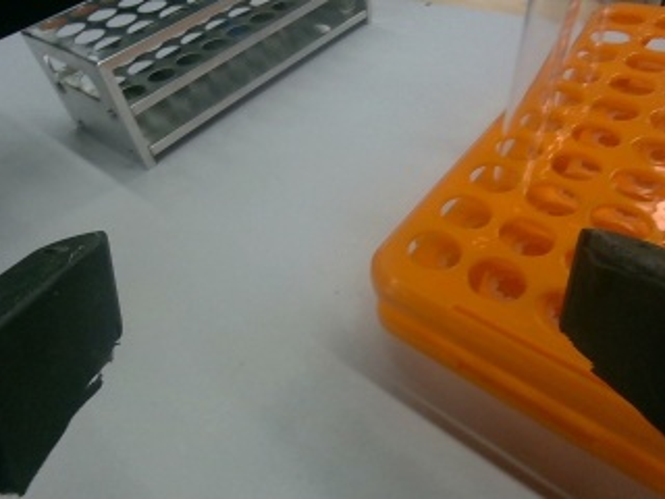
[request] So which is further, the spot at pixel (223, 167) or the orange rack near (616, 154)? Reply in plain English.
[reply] Given the spot at pixel (223, 167) and the orange rack near (616, 154), the farther one from the lens is the spot at pixel (223, 167).
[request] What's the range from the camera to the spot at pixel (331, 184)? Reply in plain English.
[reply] Looking through the camera, the spot at pixel (331, 184) is about 0.262 m away.
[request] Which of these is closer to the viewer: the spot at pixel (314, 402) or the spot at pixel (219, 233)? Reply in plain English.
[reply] For the spot at pixel (314, 402) versus the spot at pixel (219, 233), closer to the camera is the spot at pixel (314, 402).
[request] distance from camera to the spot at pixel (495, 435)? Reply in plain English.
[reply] Relative to the camera, the spot at pixel (495, 435) sits at a depth of 0.162 m.
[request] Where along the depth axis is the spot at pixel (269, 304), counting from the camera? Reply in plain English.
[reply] Seen from the camera, the spot at pixel (269, 304) lies at a depth of 0.208 m.
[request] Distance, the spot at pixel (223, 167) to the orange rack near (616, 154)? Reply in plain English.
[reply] The straight-line distance between the spot at pixel (223, 167) and the orange rack near (616, 154) is 0.206 m.
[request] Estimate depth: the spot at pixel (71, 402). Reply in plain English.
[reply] The spot at pixel (71, 402) appears at a camera distance of 0.070 m.
